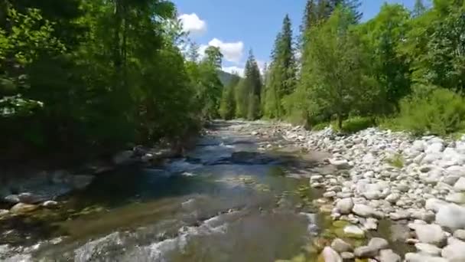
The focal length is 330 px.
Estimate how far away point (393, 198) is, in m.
7.059
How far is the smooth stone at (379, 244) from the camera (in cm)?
515.6
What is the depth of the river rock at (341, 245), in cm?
516.4
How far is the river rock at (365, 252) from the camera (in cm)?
494.9
